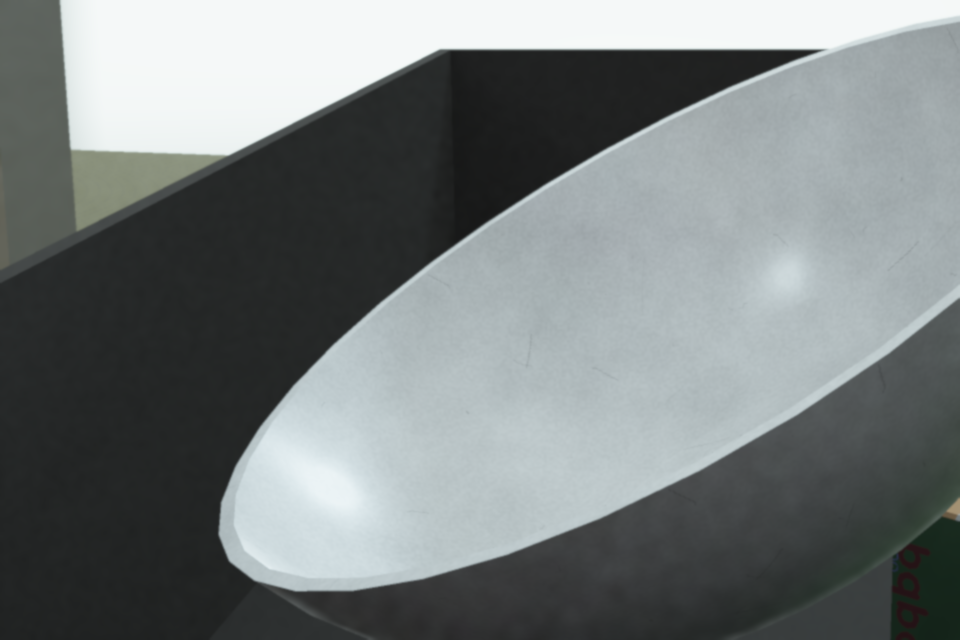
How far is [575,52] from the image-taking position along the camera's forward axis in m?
0.77

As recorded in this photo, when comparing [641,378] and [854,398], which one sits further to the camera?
[641,378]

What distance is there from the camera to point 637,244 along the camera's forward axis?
16.80 inches

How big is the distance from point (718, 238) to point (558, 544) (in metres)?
0.16

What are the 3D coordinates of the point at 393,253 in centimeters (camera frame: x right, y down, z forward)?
(-3.0, -2.3, 69.8)

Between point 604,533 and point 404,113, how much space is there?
0.45m

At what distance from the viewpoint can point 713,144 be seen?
423 millimetres

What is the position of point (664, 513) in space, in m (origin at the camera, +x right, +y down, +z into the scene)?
(0.025, 0.026, 0.275)

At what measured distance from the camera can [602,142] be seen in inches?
30.43

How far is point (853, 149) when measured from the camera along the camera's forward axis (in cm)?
40.6

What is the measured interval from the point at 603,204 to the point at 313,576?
11.7cm

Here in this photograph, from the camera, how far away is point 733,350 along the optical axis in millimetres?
412

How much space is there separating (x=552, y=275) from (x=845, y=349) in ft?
0.22

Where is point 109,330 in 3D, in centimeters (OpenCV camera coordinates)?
(-8.2, 0.2, 44.9)

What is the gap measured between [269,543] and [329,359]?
62 millimetres

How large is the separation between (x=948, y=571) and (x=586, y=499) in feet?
0.23

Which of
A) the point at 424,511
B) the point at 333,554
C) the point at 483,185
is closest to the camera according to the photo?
the point at 333,554

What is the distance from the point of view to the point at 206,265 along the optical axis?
1.676 feet

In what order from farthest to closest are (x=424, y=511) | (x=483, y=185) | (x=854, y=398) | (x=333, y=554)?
(x=483, y=185) → (x=424, y=511) → (x=333, y=554) → (x=854, y=398)

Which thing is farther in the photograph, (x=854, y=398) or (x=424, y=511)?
(x=424, y=511)

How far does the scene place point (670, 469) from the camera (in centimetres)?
39.3

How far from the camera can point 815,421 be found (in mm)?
272
